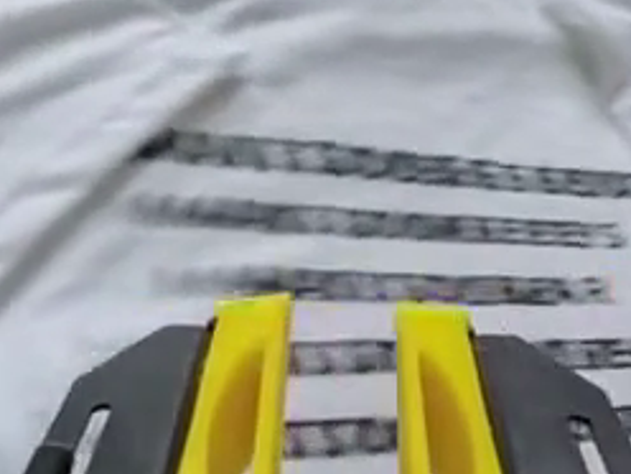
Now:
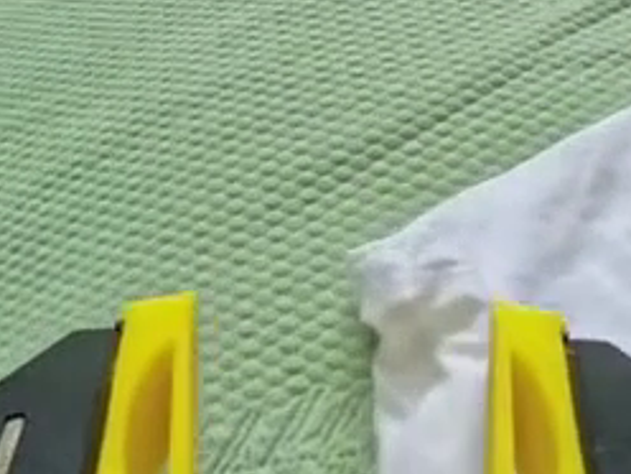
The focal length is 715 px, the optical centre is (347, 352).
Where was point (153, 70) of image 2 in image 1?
out of view
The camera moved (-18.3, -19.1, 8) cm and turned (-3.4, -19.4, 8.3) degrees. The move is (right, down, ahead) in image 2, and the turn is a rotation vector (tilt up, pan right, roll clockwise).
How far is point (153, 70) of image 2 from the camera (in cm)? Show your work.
Same point in image 1: out of view, so can't triangulate
Estimated depth ≈ 31.5 cm
